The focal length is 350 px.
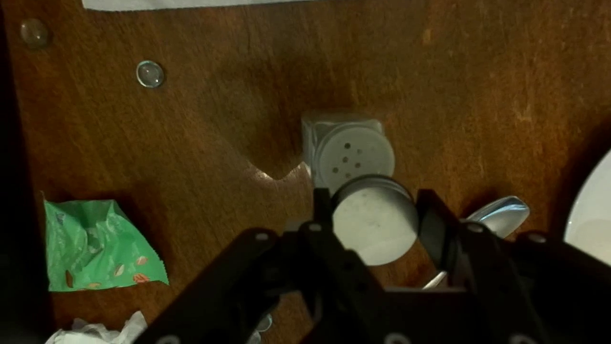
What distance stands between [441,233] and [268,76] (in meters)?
0.178

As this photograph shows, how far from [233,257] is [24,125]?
0.796ft

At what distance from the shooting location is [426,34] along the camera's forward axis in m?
0.264

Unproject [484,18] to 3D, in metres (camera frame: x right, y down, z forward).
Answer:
(0.133, -0.117, 0.265)

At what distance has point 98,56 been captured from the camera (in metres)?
0.247

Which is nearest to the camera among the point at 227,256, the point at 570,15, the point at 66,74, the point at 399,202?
the point at 227,256

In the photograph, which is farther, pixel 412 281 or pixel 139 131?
pixel 412 281

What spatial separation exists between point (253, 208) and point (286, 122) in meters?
0.075

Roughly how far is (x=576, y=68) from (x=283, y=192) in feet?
0.842

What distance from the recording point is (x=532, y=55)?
276 mm

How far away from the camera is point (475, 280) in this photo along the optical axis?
9.1 centimetres

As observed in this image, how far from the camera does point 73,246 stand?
25.5 cm

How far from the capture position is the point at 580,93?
0.288 meters

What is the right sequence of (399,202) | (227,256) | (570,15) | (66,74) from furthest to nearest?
(570,15)
(66,74)
(399,202)
(227,256)

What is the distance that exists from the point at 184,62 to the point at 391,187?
0.595ft

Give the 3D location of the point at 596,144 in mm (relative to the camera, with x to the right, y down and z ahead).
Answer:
(248, -25, 302)

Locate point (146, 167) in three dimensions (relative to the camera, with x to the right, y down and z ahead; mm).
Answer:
(-125, -4, 271)

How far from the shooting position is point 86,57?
0.246m

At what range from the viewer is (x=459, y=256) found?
11.2cm

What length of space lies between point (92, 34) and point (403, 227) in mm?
242

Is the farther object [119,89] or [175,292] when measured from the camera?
[175,292]

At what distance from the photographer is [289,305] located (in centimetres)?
31.4

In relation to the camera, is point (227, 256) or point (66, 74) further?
point (66, 74)
